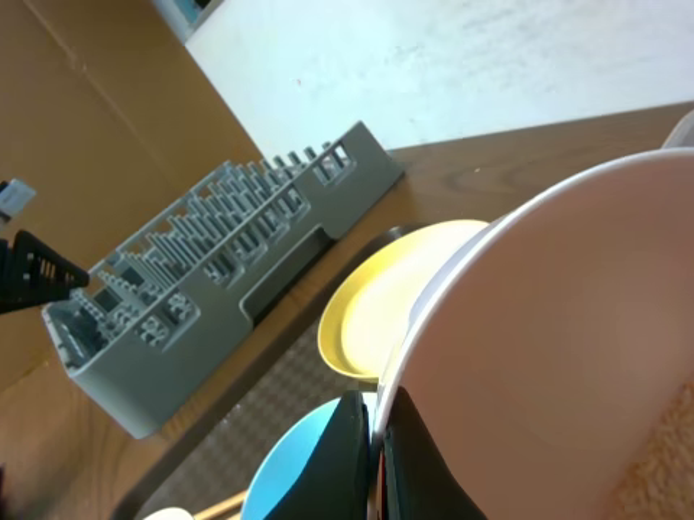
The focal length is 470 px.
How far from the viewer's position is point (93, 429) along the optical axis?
592 mm

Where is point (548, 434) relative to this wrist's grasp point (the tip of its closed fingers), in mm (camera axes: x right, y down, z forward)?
(50, 12, 27)

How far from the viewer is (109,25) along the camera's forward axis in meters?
1.008

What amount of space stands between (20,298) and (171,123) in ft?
2.365

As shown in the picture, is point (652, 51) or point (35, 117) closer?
point (652, 51)

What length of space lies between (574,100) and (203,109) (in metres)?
0.867

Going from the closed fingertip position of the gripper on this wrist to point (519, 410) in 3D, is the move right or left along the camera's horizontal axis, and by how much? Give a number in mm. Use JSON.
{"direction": "right", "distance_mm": 41}

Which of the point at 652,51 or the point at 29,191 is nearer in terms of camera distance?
the point at 652,51

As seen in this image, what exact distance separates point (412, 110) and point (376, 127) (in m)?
0.105

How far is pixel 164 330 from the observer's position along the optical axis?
512 millimetres

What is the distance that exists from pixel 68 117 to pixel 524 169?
924 millimetres

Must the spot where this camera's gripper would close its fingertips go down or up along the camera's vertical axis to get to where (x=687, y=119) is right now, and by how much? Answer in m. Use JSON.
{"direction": "up", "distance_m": 0.105}

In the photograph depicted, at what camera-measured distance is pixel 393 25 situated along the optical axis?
24.53 inches

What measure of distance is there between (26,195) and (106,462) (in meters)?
0.294

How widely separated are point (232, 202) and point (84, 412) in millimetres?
367

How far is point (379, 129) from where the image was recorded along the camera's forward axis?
798 millimetres

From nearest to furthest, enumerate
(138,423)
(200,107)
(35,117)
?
(138,423), (35,117), (200,107)

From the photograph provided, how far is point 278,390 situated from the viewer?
430 millimetres

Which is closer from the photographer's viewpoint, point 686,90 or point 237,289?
point 686,90

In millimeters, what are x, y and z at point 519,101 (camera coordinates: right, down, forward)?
(211, -193, 561)

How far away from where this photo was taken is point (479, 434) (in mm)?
115

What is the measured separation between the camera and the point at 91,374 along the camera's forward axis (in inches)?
18.58

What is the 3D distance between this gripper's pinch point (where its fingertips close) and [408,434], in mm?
24

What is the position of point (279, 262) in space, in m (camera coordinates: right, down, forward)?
(-0.081, 0.003, 0.582)

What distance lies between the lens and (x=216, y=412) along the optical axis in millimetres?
448

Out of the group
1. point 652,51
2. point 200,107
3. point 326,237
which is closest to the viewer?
point 652,51

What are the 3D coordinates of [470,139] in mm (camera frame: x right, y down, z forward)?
(174, -169, 648)
